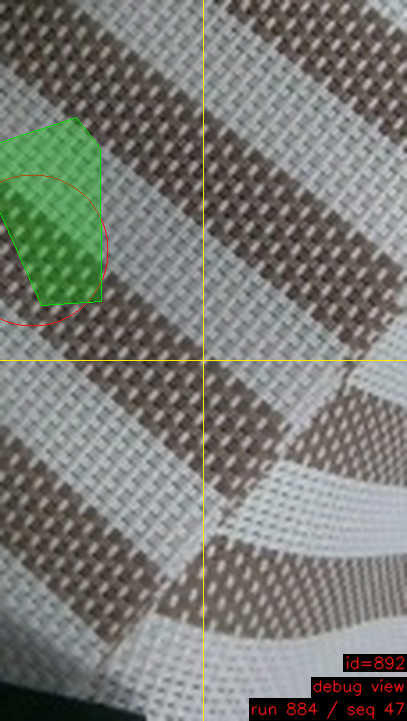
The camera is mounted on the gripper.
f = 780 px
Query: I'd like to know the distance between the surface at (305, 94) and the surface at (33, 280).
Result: 45 mm
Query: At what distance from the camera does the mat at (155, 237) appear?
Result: 104 mm
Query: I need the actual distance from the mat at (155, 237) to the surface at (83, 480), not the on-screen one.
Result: 34 mm
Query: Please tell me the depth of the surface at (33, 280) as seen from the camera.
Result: 104 mm
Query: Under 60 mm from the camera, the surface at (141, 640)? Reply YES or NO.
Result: NO
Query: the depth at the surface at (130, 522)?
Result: 107 mm
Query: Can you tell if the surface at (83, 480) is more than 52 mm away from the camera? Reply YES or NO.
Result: YES
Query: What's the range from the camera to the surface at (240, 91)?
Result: 102 mm
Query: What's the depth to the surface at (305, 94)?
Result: 103 mm
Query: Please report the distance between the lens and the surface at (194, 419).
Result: 107 mm
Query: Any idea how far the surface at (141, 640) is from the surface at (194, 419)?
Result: 28 mm
